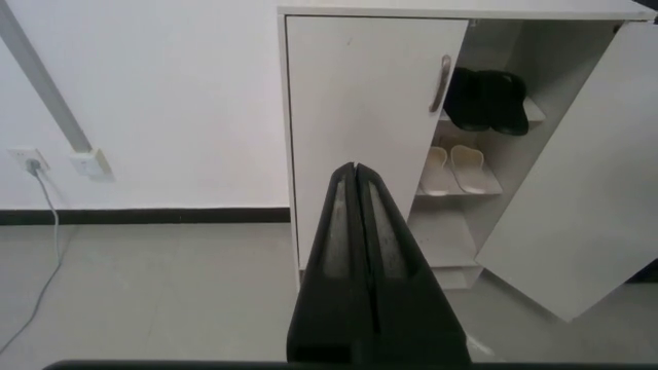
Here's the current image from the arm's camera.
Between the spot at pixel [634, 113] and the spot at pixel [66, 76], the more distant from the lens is the spot at pixel [66, 76].
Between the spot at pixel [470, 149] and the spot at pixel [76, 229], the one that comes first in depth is the spot at pixel [470, 149].
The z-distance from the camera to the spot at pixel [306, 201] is 0.605 meters.
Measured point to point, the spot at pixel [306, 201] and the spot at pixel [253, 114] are 0.287 meters apart.
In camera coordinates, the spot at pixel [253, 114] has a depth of 0.772 meters.
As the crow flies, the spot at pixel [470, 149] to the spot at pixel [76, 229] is 1.102 meters.
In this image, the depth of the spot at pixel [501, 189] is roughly 0.735 meters.
